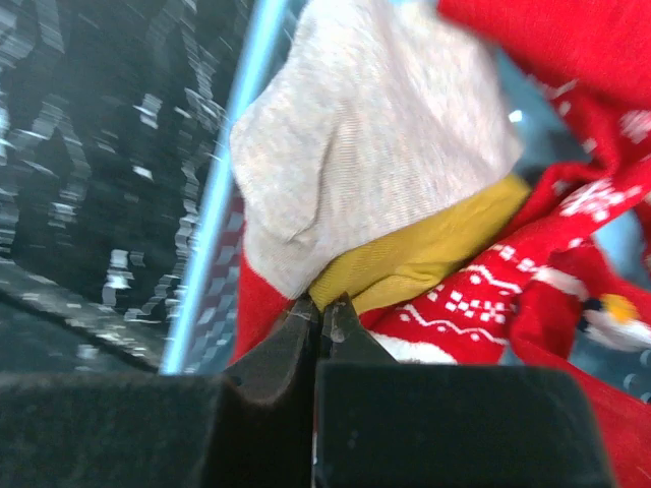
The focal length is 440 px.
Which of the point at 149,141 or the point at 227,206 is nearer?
the point at 227,206

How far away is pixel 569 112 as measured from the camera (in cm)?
16.0

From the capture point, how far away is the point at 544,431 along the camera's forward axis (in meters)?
0.030

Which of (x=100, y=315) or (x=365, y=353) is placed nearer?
(x=365, y=353)

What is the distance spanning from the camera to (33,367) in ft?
1.047

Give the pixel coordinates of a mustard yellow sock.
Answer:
(425,249)

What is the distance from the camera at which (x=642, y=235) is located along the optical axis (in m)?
0.202

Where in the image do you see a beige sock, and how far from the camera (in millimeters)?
[373,153], 125 millimeters

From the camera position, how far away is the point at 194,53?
232 millimetres

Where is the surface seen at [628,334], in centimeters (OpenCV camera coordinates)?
(10.8, 3.3, 15.0)

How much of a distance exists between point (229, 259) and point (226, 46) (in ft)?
0.376

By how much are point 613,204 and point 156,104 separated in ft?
0.739

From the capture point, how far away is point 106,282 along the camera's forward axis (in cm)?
28.4

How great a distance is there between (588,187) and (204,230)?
145 millimetres

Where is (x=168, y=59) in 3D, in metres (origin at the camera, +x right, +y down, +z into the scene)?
(-0.082, -0.097, 0.236)

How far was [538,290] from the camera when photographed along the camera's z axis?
0.547ft

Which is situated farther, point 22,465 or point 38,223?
point 38,223

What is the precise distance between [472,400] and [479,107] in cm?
12.8

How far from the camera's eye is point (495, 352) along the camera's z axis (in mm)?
165
